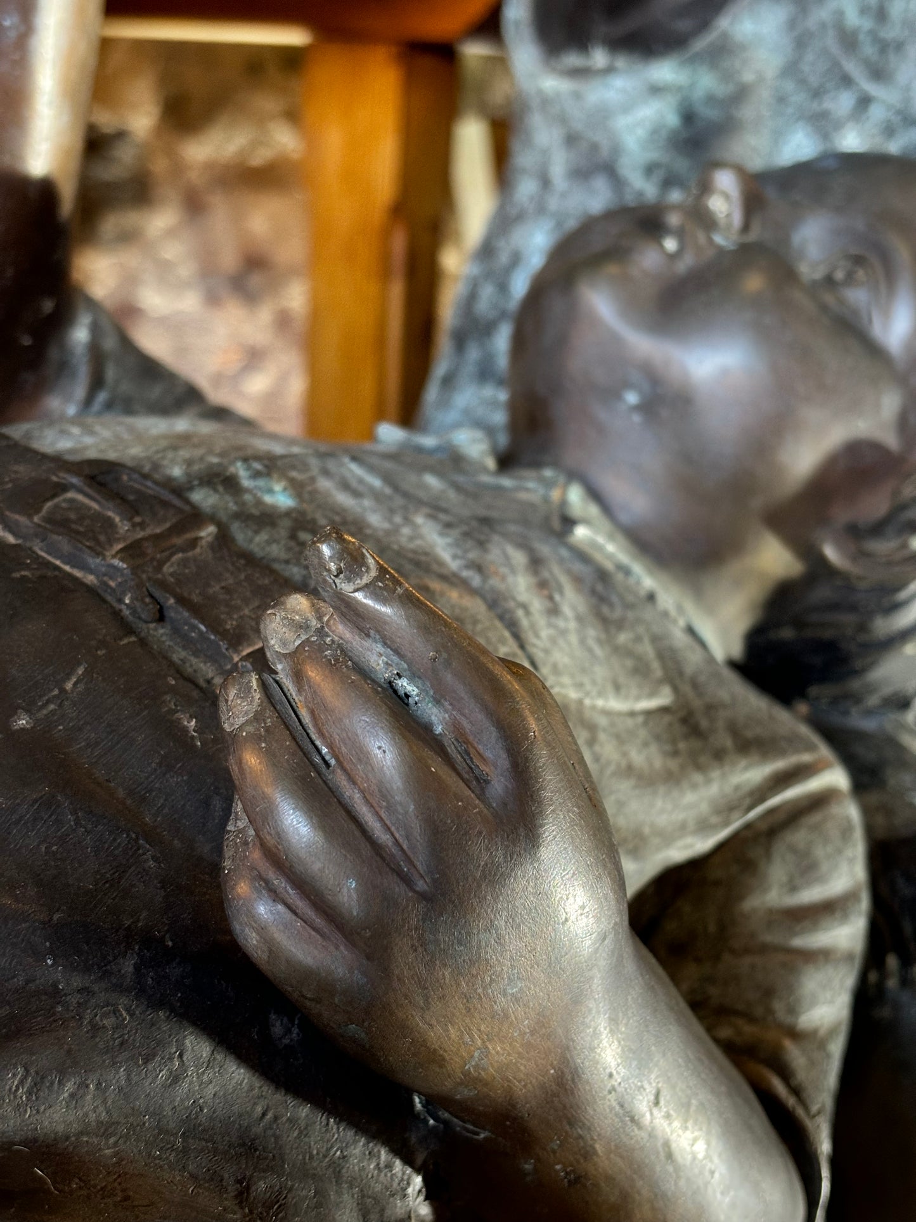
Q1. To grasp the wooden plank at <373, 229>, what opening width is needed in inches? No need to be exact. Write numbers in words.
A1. three inches

